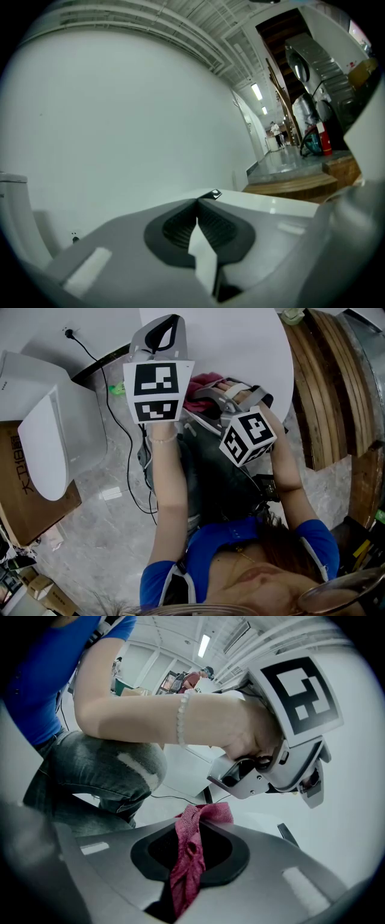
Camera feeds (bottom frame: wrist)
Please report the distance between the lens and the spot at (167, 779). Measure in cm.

approximately 71.9 centimeters

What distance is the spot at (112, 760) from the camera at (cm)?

approximately 10.7 centimeters

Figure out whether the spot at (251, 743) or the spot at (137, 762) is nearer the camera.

the spot at (251, 743)

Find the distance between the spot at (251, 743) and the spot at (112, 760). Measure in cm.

approximately 19.0 centimeters

